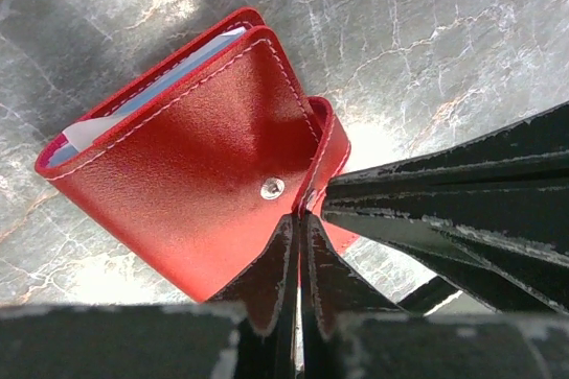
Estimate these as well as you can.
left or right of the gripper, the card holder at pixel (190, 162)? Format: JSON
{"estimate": "left"}
